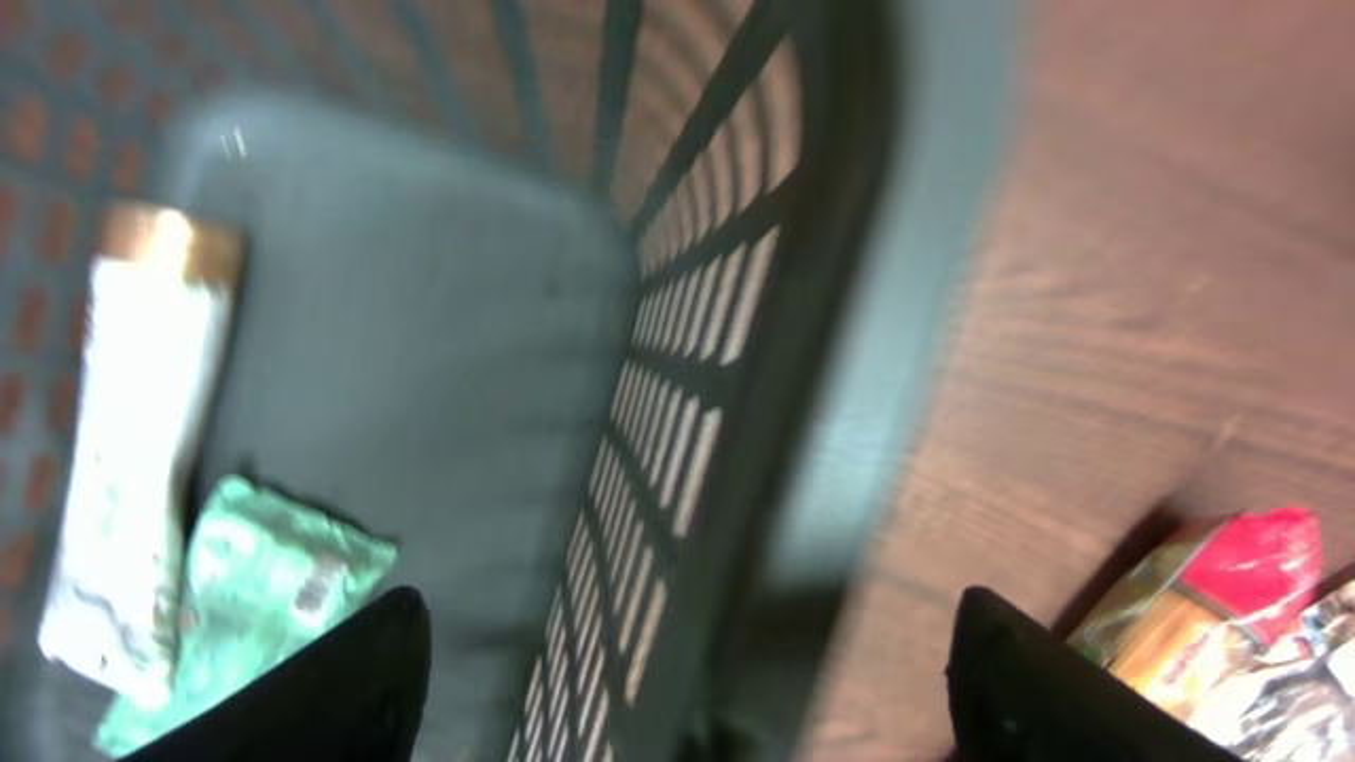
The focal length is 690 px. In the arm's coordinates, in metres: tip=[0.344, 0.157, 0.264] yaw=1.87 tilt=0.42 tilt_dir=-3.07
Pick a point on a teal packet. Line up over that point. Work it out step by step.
Teal packet: pixel (284, 570)
Going straight down, the gripper lands at: (651, 524)
Gap right in the picture ≈ -0.157 m
Gap up in the picture ≈ -0.065 m
Picture right, in the arm's axes = (cos(yaw), sin(yaw)) = (cos(1.87), sin(1.87)) = (-0.295, 0.956)
Picture up, in the arm's axes = (-sin(yaw), cos(yaw)) = (-0.956, -0.295)
Move = gap right × picture right + gap up × picture up = -0.157 × (-0.295, 0.956) + (-0.065) × (-0.956, -0.295) = (0.108, -0.131) m
Goal = tip + move = (0.344, 0.157) + (0.108, -0.131) = (0.452, 0.026) m
Length of the move = √(0.108² + (-0.131)²) = 0.170 m
Lined up to begin with (within 0.02 m)? 0.170 ≥ 0.02, so no
